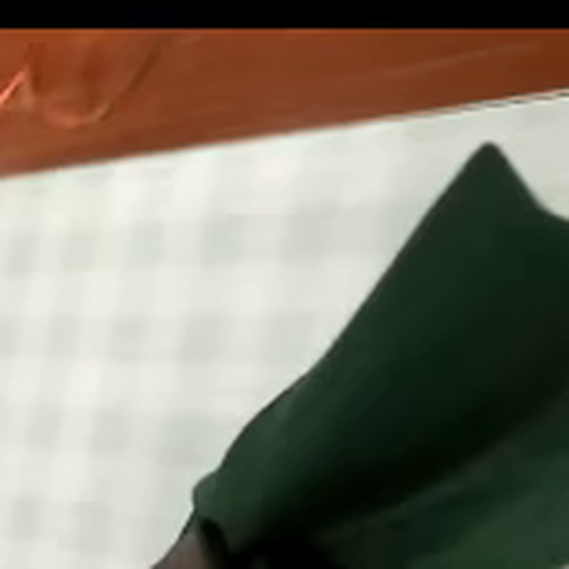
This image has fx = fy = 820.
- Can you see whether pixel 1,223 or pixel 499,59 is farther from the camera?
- pixel 1,223
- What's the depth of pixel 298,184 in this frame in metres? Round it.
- 0.63 metres
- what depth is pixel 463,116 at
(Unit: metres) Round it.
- 0.57 metres
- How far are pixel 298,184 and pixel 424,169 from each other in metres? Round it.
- 0.10 metres
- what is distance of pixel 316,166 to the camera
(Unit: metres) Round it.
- 0.63 metres
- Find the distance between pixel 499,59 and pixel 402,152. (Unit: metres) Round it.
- 0.08 metres
